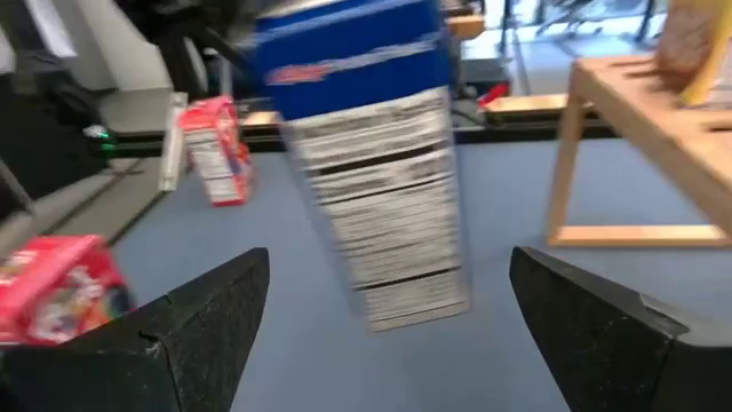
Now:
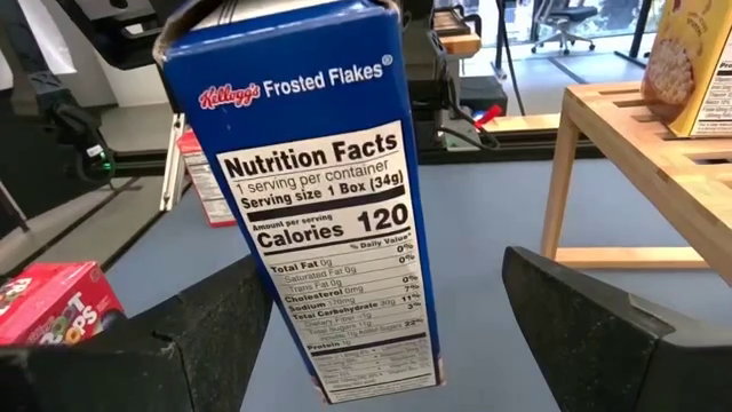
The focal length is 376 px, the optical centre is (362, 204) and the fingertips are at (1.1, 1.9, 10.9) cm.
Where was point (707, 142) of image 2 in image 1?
[719, 110]
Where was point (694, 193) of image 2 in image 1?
[708, 160]
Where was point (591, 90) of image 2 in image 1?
[603, 62]
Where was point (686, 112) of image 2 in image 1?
[700, 79]
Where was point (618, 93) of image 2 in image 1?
[629, 64]
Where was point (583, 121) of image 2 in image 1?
[593, 94]
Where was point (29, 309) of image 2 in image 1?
[33, 281]
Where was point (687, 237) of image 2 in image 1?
[698, 205]
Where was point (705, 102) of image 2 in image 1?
[719, 68]
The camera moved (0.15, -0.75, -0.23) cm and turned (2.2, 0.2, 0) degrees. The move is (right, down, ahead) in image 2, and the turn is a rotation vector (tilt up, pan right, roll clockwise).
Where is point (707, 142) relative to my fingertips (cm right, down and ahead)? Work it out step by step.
Same point in image 1: (719, 110)
Lens distortion: small
Corrected for the turn = (719, 110) rotated by (-2.2, -0.2, 0) degrees = (713, 125)
Shift in y = 125 − 142 = -17 px
Pixels from centre = 125 − 204 = -79 px
Depth = (focal length × move down − pixels from centre × move ahead) / shift = (376 × (-0.75) − (-79) × (-0.23)) / (-17) = (-282 − 18.17) / (-17) = -300.17 / (-17) = 17.7 cm
Right of the camera ≈ 16.5 cm
Down from the camera ≈ -2.9 cm
From the fingertips = (right, down, depth) − fingertips = (16.5, -2.9, 17.7) − (1.1, 1.9, 10.9) = (15.4, -4.8, 6.8) cm
Would closing now pinch that exact spot? no
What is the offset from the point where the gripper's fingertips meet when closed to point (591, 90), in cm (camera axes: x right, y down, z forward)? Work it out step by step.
Same point in image 1: (603, 62)
Lens distortion: small, but the parallax is too slight for a reliable depth
Depth ≈ 26.6 cm
Right of the camera ≈ 16.4 cm
Down from the camera ≈ -8.1 cm
From the fingertips = (right, down, depth) − fingertips = (16.4, -8.1, 26.6) − (1.1, 1.9, 10.9) = (15.3, -10.0, 15.7) cm
Would closing now pinch that exact spot? no
